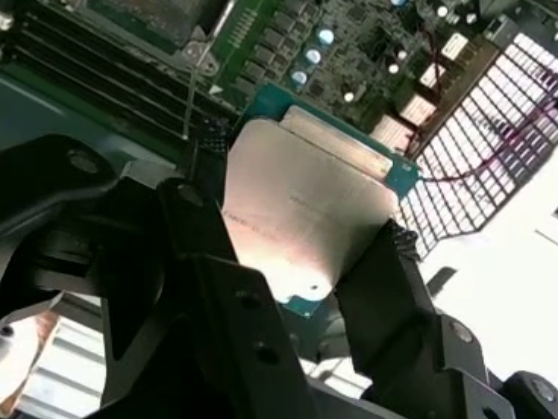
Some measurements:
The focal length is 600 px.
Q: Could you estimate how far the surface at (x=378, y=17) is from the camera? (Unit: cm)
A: It's about 32.8 cm away.
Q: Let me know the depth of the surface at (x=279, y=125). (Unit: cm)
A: That's 13.8 cm.
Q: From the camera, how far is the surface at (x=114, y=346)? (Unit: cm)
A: About 10.2 cm from the camera.
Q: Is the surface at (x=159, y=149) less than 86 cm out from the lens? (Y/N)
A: Y
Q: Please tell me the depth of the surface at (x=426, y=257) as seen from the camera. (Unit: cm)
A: 24.5 cm, roughly.
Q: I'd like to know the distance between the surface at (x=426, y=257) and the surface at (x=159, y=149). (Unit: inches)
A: roughly 7.3 in
